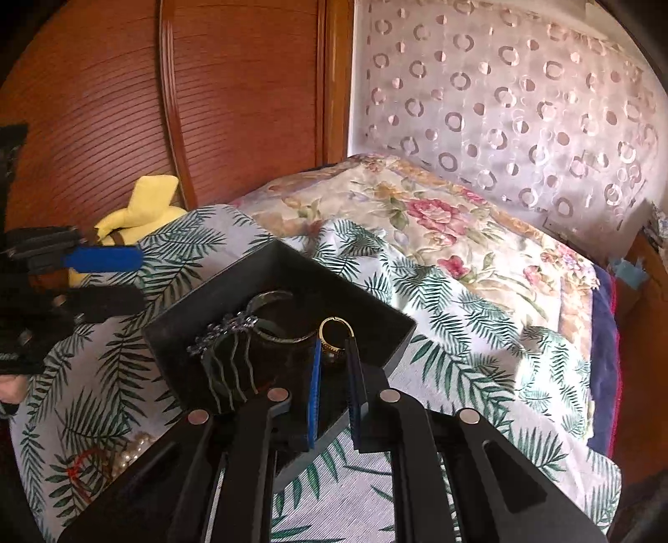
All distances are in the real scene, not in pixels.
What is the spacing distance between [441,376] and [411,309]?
37.0 cm

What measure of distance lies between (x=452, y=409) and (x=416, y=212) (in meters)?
0.85

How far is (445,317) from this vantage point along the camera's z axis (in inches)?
20.91

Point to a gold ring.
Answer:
(336,331)

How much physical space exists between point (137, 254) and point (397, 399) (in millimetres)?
165

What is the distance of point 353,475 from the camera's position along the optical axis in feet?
0.41

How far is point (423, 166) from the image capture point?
1.75m

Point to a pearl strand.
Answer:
(133,450)

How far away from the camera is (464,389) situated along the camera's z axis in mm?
164

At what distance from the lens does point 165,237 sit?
0.31 metres

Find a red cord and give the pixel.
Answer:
(75,467)

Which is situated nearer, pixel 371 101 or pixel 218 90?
pixel 218 90

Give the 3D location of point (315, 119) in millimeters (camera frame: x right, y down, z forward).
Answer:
(-85, -767, 1040)

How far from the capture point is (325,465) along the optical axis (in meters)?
0.13

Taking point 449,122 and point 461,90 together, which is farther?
point 449,122

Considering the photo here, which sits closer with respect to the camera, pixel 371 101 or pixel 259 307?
pixel 259 307

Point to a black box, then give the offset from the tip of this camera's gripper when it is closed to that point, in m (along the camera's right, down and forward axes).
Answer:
(275, 260), offset (-0.047, -0.053, 0.073)

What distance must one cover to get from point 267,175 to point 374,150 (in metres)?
1.29

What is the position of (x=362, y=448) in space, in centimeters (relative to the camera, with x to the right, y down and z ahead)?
(0.9, 5.1, 6.7)

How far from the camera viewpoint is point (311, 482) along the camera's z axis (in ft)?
0.40

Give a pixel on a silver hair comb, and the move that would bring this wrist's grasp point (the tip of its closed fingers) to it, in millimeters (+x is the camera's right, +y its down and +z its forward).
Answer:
[224, 328], offset (-81, -2, 47)

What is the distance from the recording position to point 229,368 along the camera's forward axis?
0.529 ft

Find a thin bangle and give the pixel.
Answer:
(272, 319)
